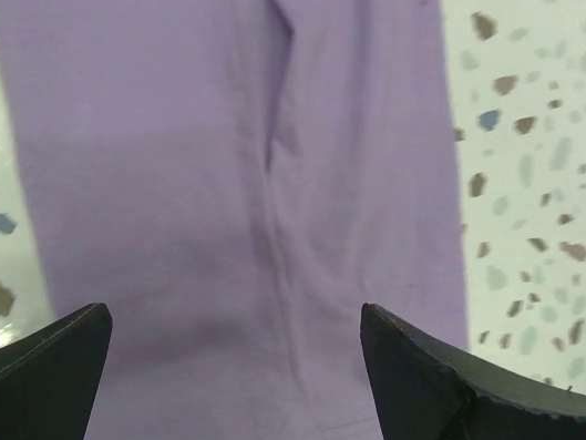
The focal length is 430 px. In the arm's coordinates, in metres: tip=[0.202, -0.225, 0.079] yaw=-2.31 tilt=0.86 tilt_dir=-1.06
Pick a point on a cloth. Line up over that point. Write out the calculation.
Cloth: pixel (228, 195)
Spot straight below the gripper: (191, 288)
Error right in the picture: about 0.018 m
Error up in the picture: about 0.045 m
Picture right, in the arm's axes = (cos(yaw), sin(yaw)) = (cos(-2.31), sin(-2.31)) = (-0.674, -0.739)
Picture up, in the arm's axes = (-sin(yaw), cos(yaw)) = (0.739, -0.674)
Move = error right * picture right + error up * picture up = 0.018 * (-0.674, -0.739) + 0.045 * (0.739, -0.674) = (0.021, -0.044) m
Goal = tip + move = (0.202, -0.225) + (0.021, -0.044) = (0.223, -0.269) m
Distance to move = sqrt(0.021^2 + (-0.044)^2) = 0.049 m
Lined up already (within 0.02 m)? 0.049 >= 0.02, so no
